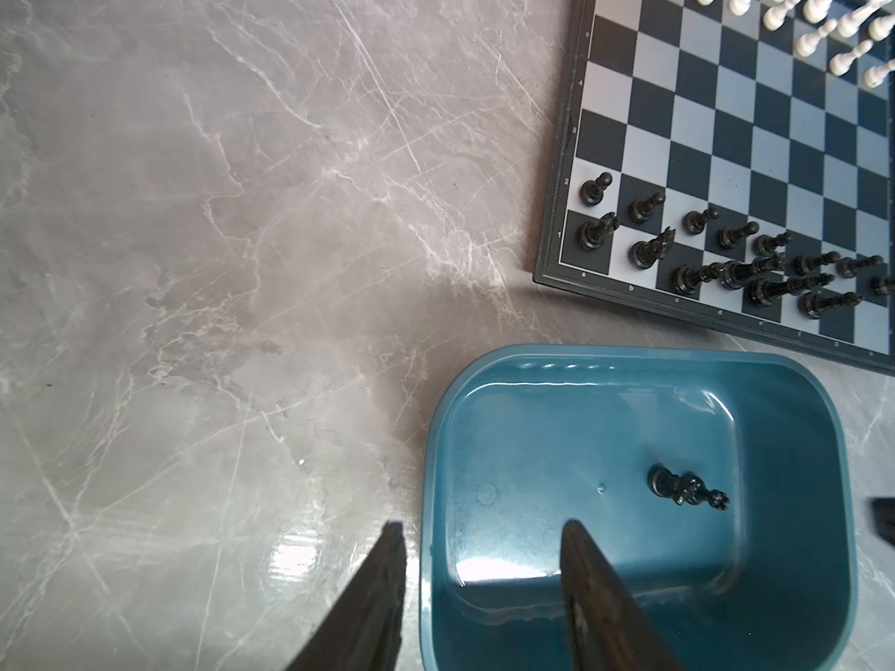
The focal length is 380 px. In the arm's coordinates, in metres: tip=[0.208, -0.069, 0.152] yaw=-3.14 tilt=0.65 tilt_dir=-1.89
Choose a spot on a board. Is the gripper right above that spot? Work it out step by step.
Board: pixel (716, 119)
Spot straight below the gripper: (441, 478)
Error right in the image ≈ 0.212 m
Error up in the image ≈ 0.227 m
Image right, in the arm's axes = (cos(yaw), sin(yaw)) = (cos(-3.14), sin(-3.14)) = (-1.000, -0.002)
Image up, in the arm's axes = (-sin(yaw), cos(yaw)) = (0.002, -1.000)
Move = error right × image right + error up × image up = 0.212 × (-1.000, -0.002) + 0.227 × (0.002, -1.000) = (-0.212, -0.227) m
Goal = tip + move = (0.208, -0.069) + (-0.212, -0.227) = (-0.004, -0.296) m
Distance to move = √((-0.212)² + (-0.227)²) = 0.311 m
Lined up (within 0.02 m)? 0.311 ≥ 0.02, so no
